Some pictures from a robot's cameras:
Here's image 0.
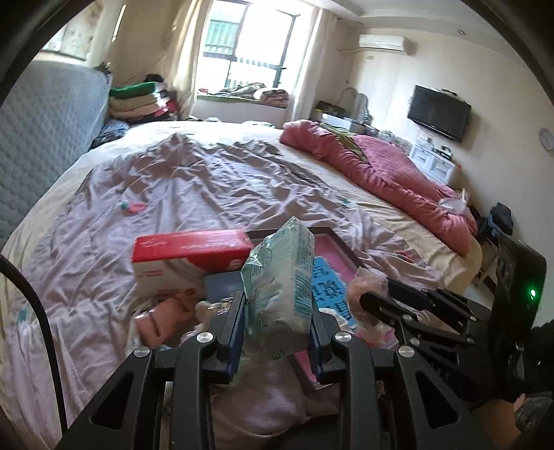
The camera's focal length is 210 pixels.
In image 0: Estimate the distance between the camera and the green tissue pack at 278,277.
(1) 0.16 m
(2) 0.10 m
(2) 0.10 m
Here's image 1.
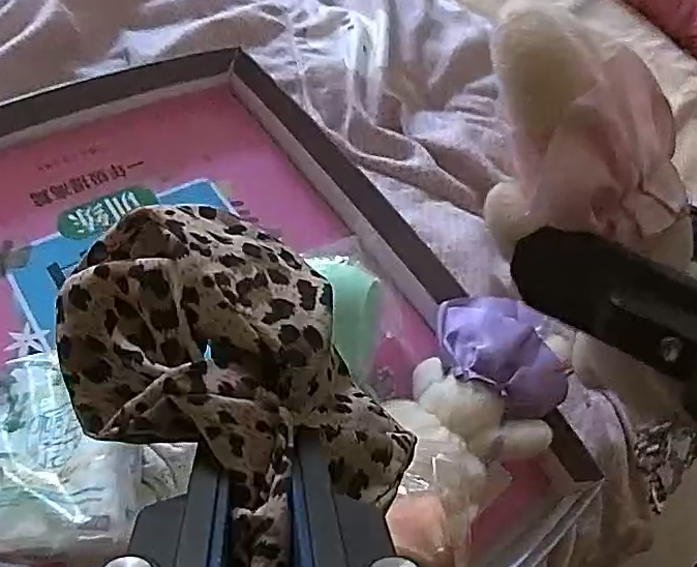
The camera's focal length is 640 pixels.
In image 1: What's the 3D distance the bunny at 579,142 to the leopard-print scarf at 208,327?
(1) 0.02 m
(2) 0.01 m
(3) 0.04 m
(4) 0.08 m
(4) 0.08 m
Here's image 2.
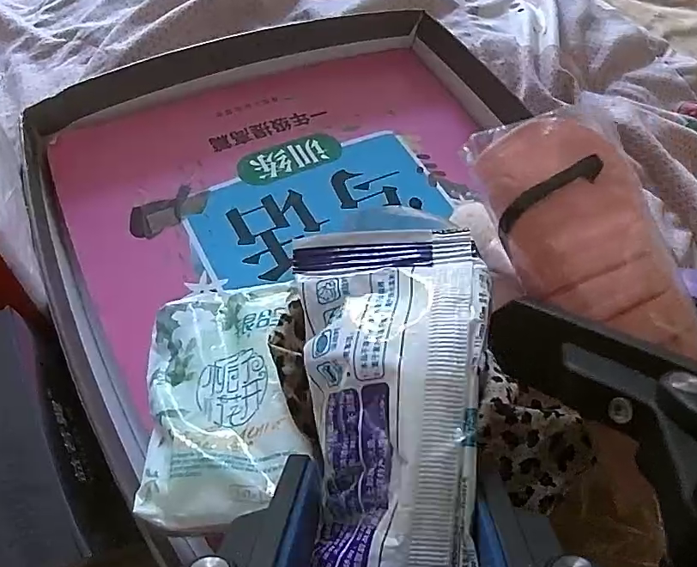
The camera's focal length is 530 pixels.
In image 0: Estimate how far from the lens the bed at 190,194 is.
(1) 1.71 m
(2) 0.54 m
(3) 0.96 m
(2) 0.54 m
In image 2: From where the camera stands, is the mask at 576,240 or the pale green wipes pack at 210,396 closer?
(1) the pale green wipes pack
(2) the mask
(2) the mask
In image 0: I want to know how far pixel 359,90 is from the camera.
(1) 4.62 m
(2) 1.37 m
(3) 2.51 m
(3) 2.51 m
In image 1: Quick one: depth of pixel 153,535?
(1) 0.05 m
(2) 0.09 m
(2) 0.09 m
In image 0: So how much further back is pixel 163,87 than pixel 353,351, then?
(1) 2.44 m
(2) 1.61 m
(2) 1.61 m
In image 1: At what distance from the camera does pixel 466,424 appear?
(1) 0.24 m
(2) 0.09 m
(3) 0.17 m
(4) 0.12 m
(1) 0.24 m
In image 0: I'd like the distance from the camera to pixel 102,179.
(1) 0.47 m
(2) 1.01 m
(1) 0.47 m
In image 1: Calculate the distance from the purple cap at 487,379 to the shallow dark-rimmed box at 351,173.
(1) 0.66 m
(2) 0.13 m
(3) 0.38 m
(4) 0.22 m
(2) 0.13 m
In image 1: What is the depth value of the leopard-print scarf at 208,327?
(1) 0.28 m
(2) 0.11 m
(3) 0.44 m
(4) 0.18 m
(2) 0.11 m
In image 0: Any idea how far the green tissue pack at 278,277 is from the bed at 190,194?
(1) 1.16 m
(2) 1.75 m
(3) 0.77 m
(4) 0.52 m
(4) 0.52 m
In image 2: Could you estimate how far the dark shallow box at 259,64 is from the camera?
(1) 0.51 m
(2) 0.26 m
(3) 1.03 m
(2) 0.26 m
